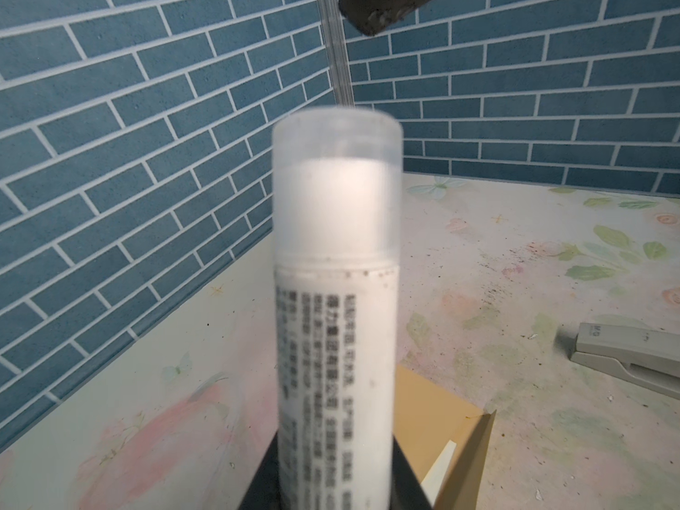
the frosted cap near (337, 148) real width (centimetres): 2.4
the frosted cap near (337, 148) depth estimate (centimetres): 5.4
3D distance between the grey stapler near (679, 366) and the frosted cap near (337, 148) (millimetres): 368
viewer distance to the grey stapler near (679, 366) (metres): 0.256
